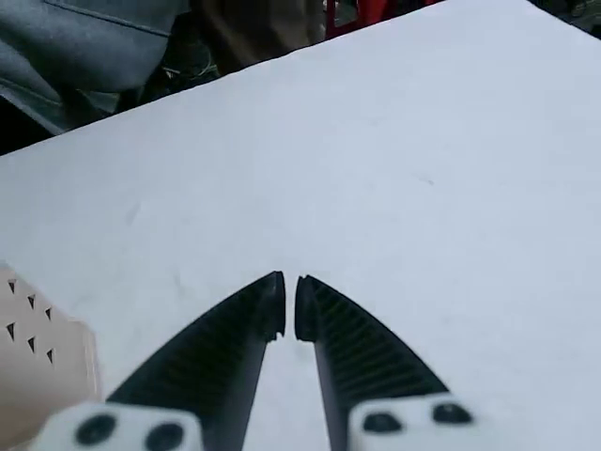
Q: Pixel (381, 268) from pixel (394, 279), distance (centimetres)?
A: 1.2 centimeters
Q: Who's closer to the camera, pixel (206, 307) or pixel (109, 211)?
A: Pixel (206, 307)
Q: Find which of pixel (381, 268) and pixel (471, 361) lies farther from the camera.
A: Pixel (381, 268)
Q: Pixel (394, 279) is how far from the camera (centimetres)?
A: 28.9 centimeters
